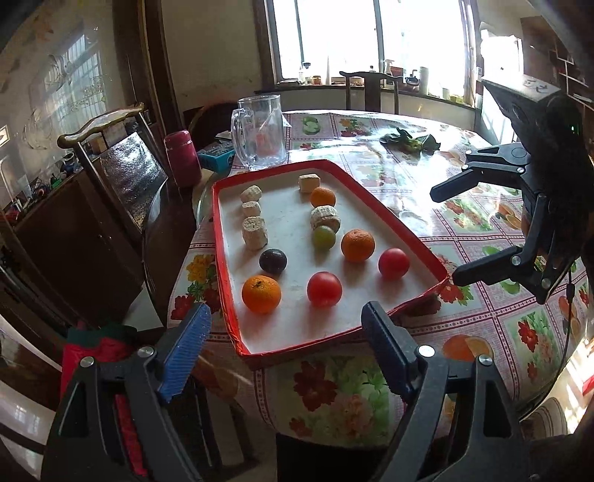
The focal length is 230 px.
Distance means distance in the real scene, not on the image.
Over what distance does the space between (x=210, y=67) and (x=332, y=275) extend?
192.9cm

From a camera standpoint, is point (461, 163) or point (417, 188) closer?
point (417, 188)

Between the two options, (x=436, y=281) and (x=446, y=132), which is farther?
(x=446, y=132)

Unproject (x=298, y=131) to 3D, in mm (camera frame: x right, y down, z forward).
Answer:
(34, -290, 544)

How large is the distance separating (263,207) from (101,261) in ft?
3.534

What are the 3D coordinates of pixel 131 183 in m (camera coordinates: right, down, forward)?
(-0.476, -0.185, 0.575)

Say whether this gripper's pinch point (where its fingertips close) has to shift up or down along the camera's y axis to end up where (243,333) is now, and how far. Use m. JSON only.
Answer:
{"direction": "down", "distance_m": 0.045}

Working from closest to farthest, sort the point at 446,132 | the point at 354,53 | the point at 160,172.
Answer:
the point at 446,132 < the point at 160,172 < the point at 354,53

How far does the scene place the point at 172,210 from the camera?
1.411 ft

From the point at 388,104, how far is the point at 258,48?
3.525 ft

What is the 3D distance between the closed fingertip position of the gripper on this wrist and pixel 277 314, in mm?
78

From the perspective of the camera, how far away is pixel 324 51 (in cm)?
129.4

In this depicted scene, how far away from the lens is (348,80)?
126.4 cm

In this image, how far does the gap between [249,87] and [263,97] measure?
147.3 centimetres

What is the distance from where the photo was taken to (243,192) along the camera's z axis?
33.3 cm

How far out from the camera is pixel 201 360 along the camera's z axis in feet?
0.617

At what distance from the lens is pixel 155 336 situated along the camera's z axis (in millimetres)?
448

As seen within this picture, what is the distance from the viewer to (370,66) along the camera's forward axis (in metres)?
1.290

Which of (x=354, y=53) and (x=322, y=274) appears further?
(x=354, y=53)

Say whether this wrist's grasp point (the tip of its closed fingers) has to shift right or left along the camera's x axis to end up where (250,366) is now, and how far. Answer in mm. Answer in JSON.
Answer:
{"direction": "left", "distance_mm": 27}

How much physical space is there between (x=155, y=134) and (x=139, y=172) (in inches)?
37.95

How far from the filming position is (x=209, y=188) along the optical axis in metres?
0.419

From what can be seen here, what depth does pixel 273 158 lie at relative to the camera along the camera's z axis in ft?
1.374

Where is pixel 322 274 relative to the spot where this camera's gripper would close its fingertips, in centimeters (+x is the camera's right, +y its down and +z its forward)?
(3.3, -0.7, 6.8)

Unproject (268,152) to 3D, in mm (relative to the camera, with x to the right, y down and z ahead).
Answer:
(-32, -171, 408)

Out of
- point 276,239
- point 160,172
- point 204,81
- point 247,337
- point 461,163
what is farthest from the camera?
point 204,81

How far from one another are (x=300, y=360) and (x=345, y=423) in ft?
0.221
